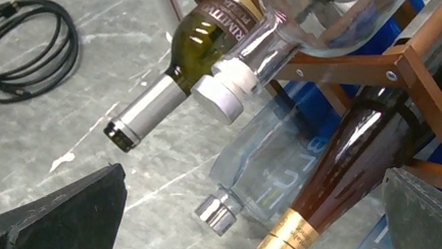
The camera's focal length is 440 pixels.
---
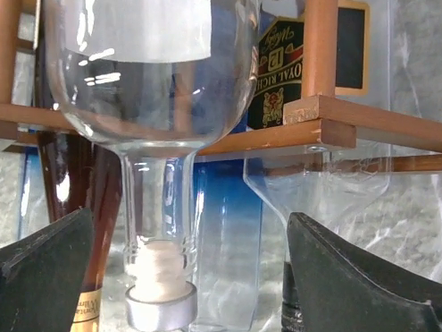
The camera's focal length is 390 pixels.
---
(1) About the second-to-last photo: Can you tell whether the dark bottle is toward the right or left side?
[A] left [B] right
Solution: [B] right
